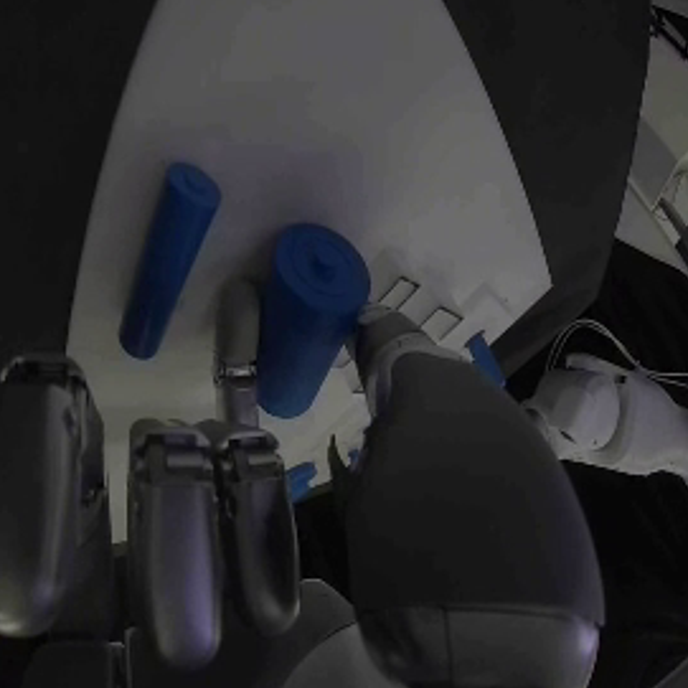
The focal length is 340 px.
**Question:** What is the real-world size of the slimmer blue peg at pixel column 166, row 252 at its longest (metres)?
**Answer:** 0.049m

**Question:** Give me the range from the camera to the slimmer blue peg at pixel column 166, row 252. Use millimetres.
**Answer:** 77mm

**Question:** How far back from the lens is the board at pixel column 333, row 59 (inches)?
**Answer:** 2.8in

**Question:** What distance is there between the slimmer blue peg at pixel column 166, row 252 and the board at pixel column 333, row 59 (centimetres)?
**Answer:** 5.7cm

